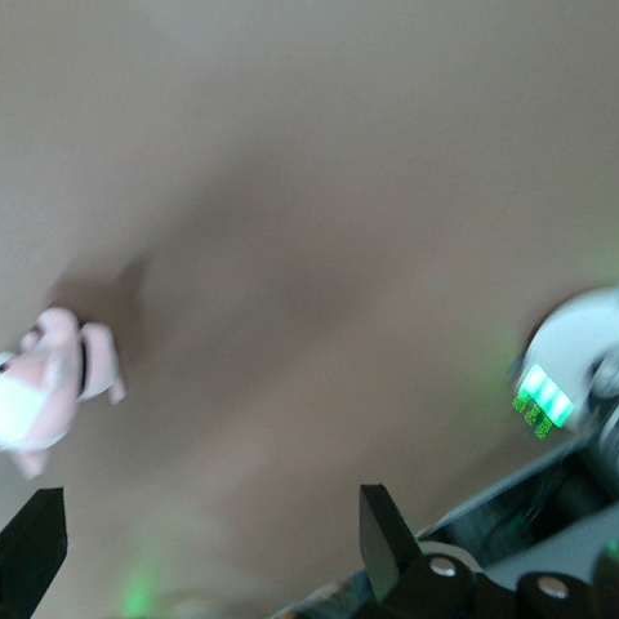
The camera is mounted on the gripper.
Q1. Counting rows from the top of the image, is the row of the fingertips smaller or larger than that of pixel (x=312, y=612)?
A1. Smaller.

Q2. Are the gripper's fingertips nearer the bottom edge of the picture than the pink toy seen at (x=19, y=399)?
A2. Yes.

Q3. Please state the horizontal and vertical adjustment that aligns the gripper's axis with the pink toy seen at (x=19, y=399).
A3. Left: 8.4 inches, down: 2.6 inches.

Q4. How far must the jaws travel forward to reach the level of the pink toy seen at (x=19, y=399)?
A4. About 13.1 inches.

